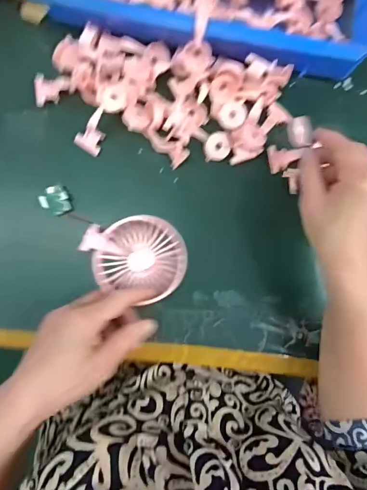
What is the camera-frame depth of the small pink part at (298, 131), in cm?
39.3
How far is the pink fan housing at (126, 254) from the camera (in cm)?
41.0
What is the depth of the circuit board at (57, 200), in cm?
41.3
